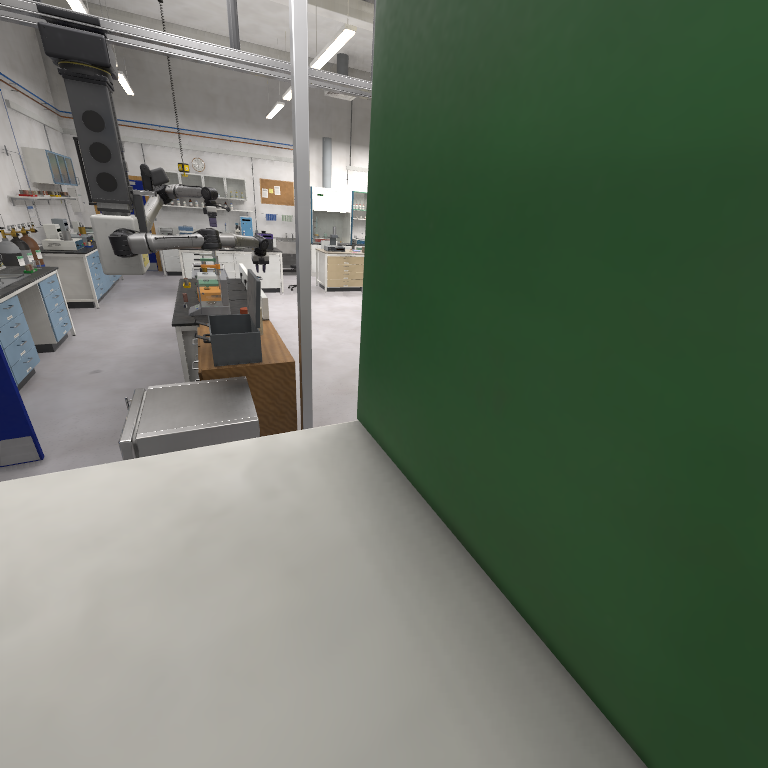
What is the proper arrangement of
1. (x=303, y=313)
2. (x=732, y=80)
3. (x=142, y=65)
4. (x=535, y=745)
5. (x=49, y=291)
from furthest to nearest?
(x=142, y=65) → (x=49, y=291) → (x=303, y=313) → (x=535, y=745) → (x=732, y=80)

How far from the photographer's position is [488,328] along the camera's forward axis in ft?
0.43

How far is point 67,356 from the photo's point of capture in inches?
170.53

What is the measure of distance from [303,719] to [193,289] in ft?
14.98

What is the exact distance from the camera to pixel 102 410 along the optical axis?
3.32 meters

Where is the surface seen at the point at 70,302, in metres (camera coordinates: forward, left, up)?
(6.022, 5.182, 1.347)

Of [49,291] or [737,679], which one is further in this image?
[49,291]

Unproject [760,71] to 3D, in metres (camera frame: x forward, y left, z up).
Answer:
(0.064, -0.066, 0.055)

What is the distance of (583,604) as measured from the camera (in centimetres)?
11.2

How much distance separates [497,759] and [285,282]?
10063 millimetres

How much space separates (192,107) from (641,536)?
11.56 metres

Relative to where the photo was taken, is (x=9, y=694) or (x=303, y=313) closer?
(x=9, y=694)

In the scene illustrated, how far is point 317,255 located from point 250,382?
744.6 centimetres

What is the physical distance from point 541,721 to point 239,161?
11.50m

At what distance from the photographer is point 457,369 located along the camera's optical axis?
15.1 cm

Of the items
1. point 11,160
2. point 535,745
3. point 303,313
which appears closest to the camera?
point 535,745

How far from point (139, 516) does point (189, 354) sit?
10.872 ft

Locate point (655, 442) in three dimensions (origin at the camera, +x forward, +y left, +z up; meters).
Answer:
(0.088, -0.065, -0.014)

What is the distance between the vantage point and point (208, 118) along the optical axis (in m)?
8.71

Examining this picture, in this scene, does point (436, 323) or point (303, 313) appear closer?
point (436, 323)

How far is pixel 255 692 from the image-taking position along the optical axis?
11.0 cm

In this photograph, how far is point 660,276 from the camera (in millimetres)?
82

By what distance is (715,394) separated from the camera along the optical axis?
76mm
